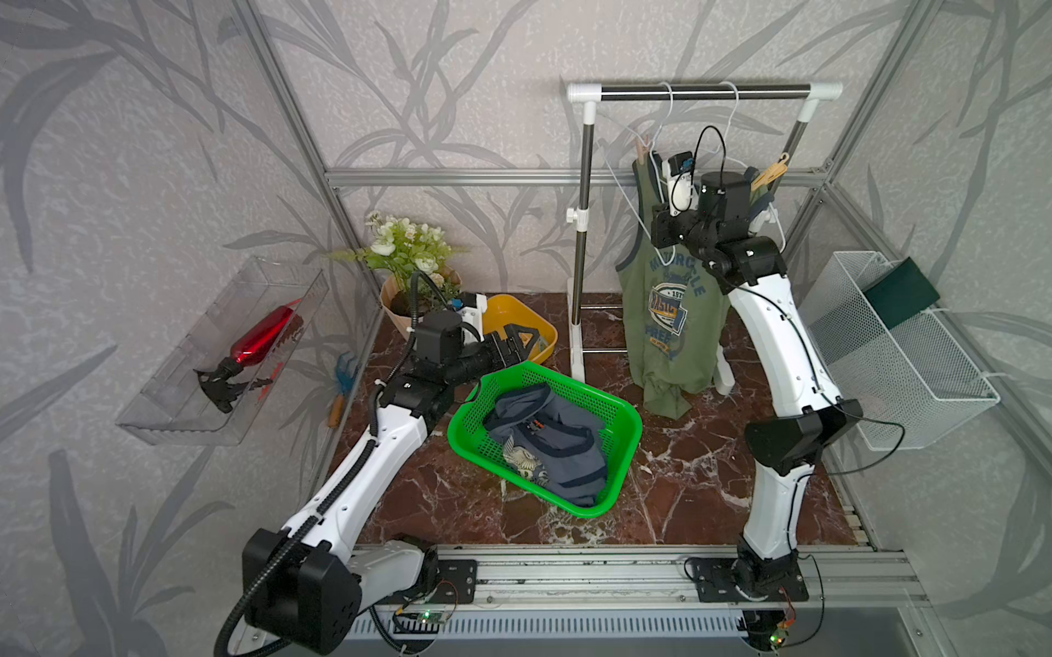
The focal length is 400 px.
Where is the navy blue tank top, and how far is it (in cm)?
(558, 444), 81.4 cm
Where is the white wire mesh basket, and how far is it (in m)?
(921, 375), 0.605 m
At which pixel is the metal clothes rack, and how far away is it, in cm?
(808, 93), 64.3 cm
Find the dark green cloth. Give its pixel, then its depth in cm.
(896, 298), 70.8 cm
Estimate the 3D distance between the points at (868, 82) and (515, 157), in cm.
74.8
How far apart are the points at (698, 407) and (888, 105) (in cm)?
74.2
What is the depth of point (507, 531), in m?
0.811
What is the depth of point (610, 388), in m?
1.023
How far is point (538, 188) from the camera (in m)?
1.010
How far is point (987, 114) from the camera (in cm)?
63.4
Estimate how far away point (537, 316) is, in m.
1.091
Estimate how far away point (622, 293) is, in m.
1.075
